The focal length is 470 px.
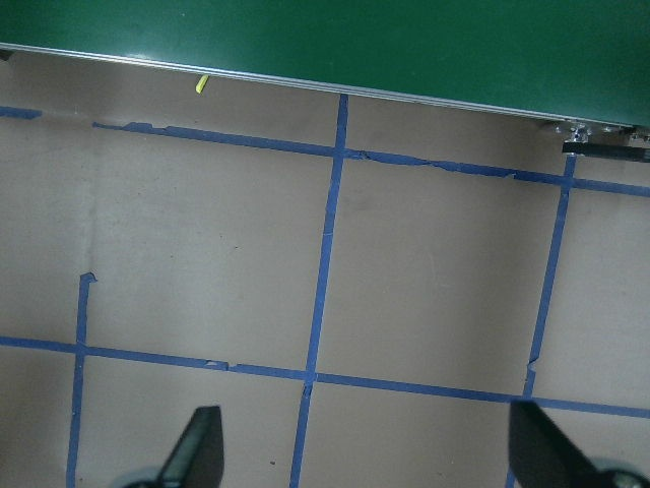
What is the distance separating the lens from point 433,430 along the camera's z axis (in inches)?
20.53

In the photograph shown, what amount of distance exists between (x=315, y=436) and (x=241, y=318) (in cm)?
15.6

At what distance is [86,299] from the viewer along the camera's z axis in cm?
49.9

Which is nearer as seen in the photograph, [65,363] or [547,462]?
[547,462]

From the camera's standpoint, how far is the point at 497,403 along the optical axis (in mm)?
518

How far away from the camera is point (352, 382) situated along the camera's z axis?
51.4 cm

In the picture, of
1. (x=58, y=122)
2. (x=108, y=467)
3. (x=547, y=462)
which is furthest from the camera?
(x=108, y=467)

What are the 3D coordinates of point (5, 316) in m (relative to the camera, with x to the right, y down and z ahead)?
(-0.346, 0.078, 0.501)

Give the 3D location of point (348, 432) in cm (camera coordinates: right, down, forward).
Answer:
(2.2, 21.0, 52.1)

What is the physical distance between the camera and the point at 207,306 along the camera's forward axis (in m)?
0.50

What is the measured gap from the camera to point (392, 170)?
0.49 m

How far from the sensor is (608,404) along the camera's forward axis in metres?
0.52

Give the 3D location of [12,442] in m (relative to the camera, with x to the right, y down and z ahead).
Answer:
(-0.352, 0.221, 0.518)

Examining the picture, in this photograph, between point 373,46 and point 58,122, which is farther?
point 58,122

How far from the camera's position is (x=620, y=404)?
0.52m

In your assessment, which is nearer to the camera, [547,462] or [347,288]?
[547,462]

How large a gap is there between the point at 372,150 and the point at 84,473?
0.48 m

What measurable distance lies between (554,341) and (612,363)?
72 mm

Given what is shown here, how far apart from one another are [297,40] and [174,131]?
162 millimetres

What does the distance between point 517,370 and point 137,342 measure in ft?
1.36

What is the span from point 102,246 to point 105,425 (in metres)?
0.20

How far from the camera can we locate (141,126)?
0.48 m

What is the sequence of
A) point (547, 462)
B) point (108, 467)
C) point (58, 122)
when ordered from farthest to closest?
1. point (108, 467)
2. point (58, 122)
3. point (547, 462)
